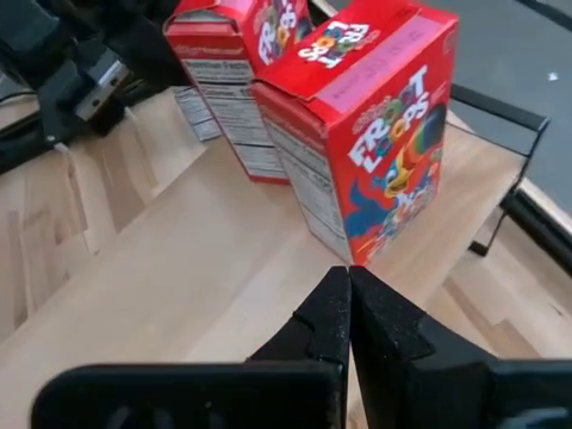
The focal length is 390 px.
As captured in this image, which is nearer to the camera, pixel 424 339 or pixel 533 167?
pixel 424 339

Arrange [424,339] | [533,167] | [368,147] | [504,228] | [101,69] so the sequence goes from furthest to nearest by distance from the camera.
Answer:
[533,167]
[504,228]
[101,69]
[368,147]
[424,339]

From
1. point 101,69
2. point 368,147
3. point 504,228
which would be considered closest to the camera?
point 368,147

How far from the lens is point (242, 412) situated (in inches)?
1.42

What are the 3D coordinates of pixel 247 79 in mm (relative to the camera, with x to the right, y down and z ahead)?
(-19, -68, 198)

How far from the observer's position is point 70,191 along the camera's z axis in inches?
21.47

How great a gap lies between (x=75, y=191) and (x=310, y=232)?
0.418 meters

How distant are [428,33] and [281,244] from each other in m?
0.155

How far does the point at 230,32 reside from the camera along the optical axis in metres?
0.178

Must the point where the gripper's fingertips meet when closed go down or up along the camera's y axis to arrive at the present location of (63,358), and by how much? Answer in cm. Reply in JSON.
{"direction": "down", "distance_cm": 7.4}

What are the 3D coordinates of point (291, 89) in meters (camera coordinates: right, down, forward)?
(0.002, -0.045, 0.141)

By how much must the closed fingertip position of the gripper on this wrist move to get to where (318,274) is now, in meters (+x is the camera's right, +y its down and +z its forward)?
(0.001, 0.019, 0.131)

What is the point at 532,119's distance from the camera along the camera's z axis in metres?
0.212

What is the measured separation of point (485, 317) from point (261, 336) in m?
0.215

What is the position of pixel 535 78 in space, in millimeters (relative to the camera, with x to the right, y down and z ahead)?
(1017, -557, 1489)

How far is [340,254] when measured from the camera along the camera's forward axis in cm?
22.6

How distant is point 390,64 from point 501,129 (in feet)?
0.468

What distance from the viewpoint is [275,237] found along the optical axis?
10.24 inches

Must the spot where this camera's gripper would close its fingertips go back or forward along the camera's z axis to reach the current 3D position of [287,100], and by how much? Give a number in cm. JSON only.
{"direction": "forward", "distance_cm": 3.3}

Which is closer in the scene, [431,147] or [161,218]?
[431,147]

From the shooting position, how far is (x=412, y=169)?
18.8cm

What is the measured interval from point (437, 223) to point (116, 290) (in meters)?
0.217

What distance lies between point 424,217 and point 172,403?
0.220 metres

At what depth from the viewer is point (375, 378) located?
0.246 feet

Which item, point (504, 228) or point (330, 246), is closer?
point (330, 246)

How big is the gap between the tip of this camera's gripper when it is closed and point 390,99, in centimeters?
7.1

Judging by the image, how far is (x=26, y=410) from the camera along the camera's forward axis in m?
0.247
